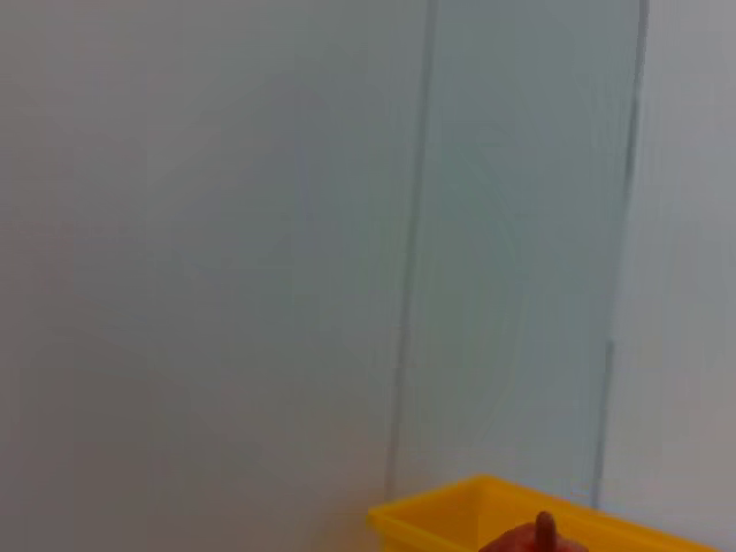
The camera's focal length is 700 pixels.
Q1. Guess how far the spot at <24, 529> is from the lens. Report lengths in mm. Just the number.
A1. 334

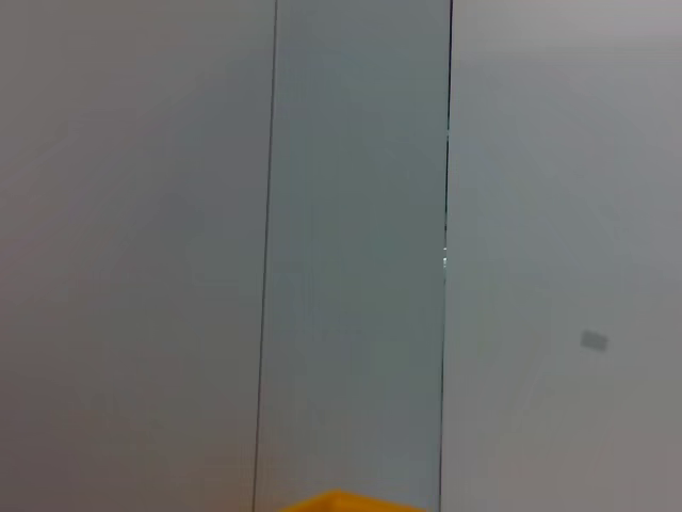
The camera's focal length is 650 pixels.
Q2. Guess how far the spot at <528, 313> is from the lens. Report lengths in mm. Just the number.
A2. 863

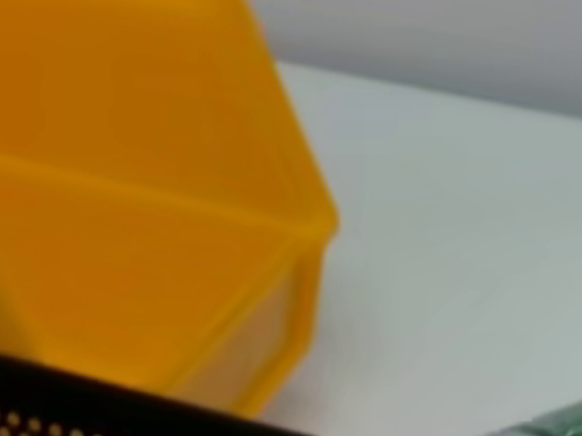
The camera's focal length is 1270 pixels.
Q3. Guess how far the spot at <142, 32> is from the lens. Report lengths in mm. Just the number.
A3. 344

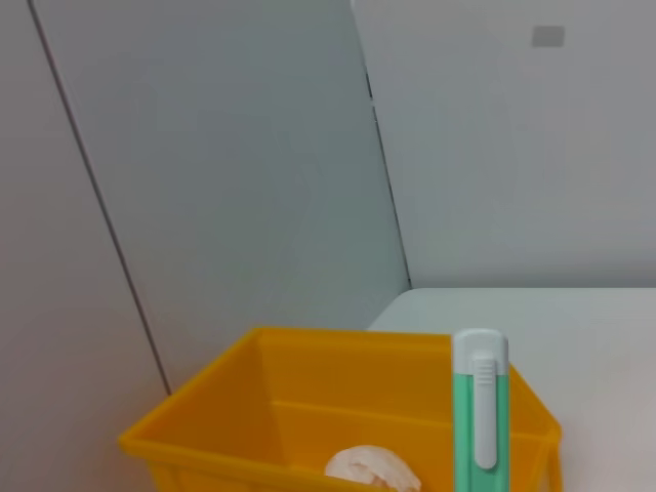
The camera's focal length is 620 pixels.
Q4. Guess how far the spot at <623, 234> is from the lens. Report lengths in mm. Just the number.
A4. 661

